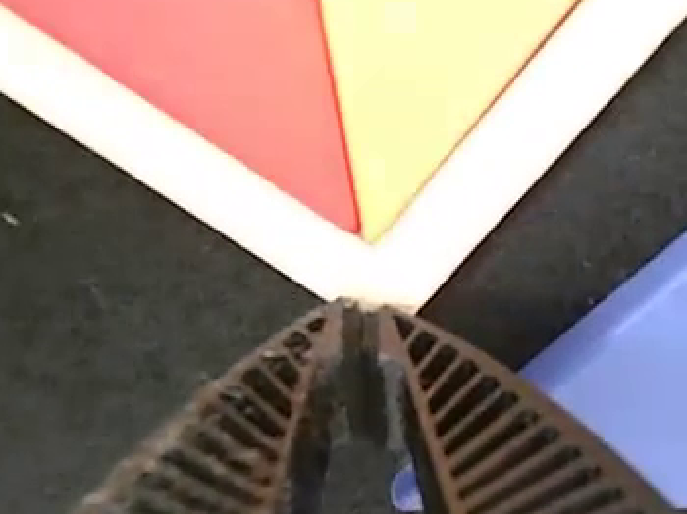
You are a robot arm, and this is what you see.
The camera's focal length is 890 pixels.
Of pixel (581, 454) and the periwinkle triangle at (646, 397), the more distant from the viewpoint is the periwinkle triangle at (646, 397).
The camera's distance to pixel (385, 259) comes out to 116mm.
The estimated depth of pixel (46, 234) from the camera is 122mm.
